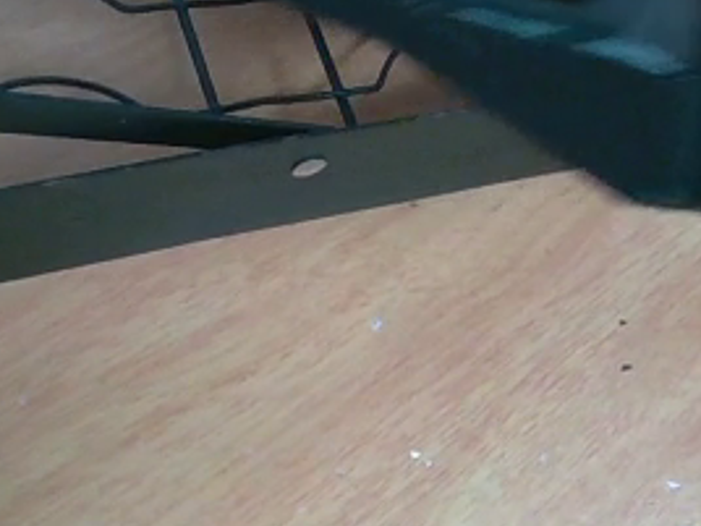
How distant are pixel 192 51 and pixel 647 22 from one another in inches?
7.26

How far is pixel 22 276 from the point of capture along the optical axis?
247mm

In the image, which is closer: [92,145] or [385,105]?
[92,145]

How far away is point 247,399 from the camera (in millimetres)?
273

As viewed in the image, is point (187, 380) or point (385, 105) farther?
point (385, 105)

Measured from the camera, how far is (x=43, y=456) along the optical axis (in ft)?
0.83

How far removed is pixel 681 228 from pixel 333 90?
0.399 feet

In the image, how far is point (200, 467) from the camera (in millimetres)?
263

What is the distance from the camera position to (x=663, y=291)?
0.33 metres

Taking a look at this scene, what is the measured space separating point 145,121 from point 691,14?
0.350ft

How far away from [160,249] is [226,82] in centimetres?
5.7

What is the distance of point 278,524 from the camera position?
0.26 meters

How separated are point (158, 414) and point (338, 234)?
7.6 centimetres

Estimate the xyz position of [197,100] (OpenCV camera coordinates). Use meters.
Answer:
(-0.045, -0.047, 0.300)

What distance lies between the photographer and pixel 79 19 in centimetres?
29.8

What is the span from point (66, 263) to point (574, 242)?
0.516 ft

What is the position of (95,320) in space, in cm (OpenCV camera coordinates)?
(-6.8, 1.5, 26.9)

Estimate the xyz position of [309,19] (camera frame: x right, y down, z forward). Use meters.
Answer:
(-0.013, -0.075, 0.318)

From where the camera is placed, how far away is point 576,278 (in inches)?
12.54

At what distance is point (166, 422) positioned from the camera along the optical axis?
264 mm
